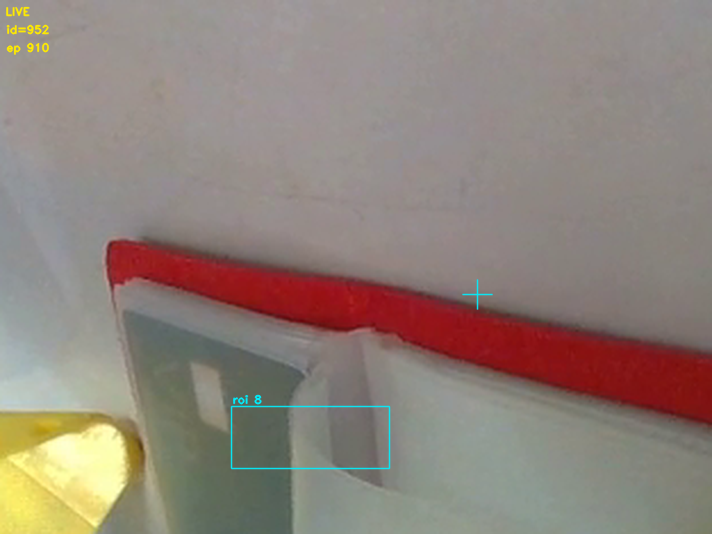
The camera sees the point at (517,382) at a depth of 10.5 cm.
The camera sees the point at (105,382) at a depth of 21.1 cm.
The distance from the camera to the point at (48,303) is 22.5 cm.
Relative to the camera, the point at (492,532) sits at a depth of 10.9 cm.
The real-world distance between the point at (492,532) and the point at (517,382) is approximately 2.0 cm.
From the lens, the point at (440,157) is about 11.1 cm away.
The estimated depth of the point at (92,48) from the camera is 17.5 cm.
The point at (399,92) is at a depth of 11.4 cm.
